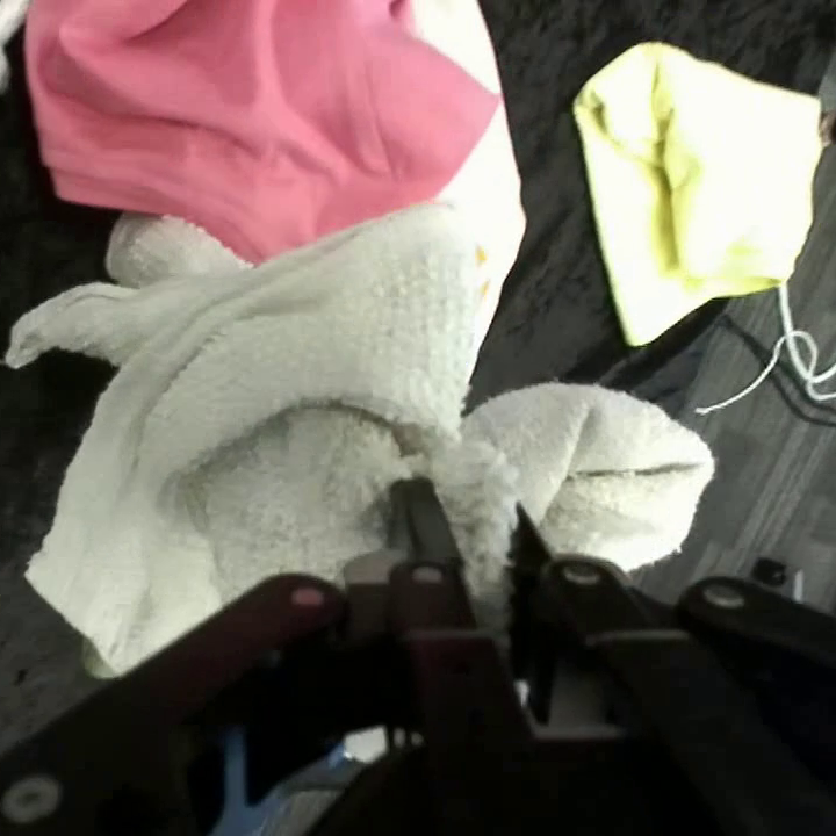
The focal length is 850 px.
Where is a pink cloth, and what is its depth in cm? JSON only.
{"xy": [269, 120], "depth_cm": 29.9}
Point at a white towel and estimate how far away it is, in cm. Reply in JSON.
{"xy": [280, 404], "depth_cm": 17.3}
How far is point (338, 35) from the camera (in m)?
0.30
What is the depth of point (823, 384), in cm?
216.3
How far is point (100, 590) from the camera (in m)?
0.20
